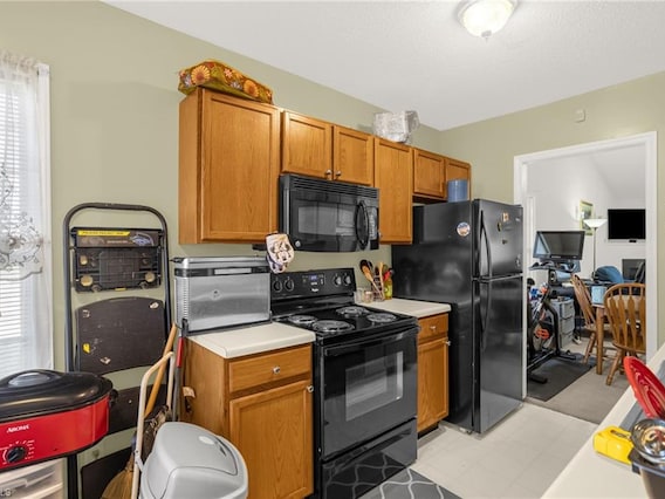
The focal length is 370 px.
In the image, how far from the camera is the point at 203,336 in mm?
1852

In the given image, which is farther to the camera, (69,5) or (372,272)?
(372,272)

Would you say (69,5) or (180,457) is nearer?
(180,457)

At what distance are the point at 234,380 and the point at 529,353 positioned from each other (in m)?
3.56

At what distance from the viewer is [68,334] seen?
1.75 m

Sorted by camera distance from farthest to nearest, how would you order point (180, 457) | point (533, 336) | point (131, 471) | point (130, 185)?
1. point (533, 336)
2. point (130, 185)
3. point (131, 471)
4. point (180, 457)

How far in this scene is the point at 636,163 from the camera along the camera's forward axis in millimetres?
6253

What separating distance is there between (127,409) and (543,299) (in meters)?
4.27

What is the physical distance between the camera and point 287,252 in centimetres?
213

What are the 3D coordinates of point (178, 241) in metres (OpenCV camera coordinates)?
(-0.89, -0.04, 2.12)

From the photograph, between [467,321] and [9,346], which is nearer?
[9,346]

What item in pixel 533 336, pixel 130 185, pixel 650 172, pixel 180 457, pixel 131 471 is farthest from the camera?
pixel 533 336

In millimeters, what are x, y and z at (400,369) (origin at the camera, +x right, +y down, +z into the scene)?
(418, 732, 2228)

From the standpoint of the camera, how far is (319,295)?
2.59 m

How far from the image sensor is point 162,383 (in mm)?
1984

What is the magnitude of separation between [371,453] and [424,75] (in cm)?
251

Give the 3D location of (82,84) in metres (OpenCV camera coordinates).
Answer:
(-1.24, -0.82, 1.83)

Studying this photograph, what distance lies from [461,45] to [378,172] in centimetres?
95

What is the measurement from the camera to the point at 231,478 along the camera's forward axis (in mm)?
1290

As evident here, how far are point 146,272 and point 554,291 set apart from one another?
4.96 metres

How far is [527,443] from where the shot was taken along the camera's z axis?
101 inches

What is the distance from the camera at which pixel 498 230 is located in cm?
278

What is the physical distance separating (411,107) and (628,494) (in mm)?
3102
